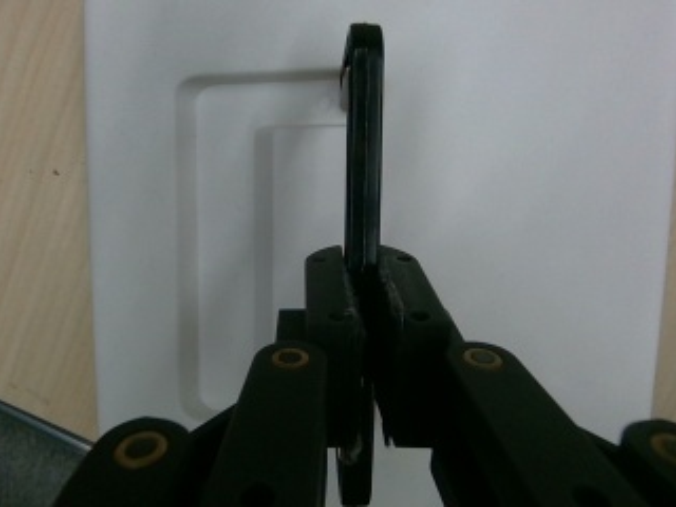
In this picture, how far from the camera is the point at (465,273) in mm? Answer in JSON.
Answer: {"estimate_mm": 176}
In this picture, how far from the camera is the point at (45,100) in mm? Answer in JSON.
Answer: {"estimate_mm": 183}
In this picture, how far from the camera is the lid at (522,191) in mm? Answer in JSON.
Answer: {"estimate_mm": 174}
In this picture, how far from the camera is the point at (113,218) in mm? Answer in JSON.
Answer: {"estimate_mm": 189}
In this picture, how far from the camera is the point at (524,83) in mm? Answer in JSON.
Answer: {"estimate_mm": 167}
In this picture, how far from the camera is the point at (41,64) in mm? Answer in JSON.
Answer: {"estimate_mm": 181}
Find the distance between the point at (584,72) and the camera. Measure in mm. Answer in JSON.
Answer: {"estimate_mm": 169}
